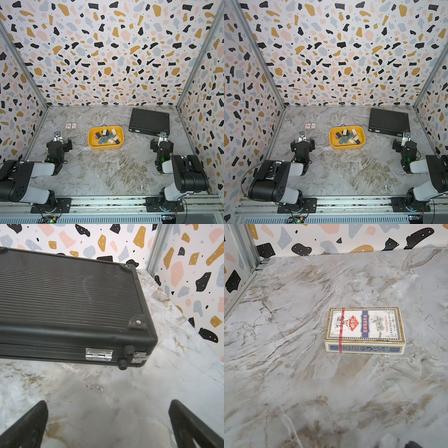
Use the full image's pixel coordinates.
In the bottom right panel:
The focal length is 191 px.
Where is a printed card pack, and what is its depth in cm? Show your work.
Position in the image: (365, 329)
Edge pixels: (327, 329), (403, 330)
Size in the image = √((403 − 327)² + (330 − 329)²) = 76 px
Real size ≈ 8.6 cm
Depth = focal length × real size ÷ size in the image = 191 × 8.6 ÷ 76 = 21.6 cm
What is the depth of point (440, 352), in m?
0.208
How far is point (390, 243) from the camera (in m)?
0.403
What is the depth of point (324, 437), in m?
0.173
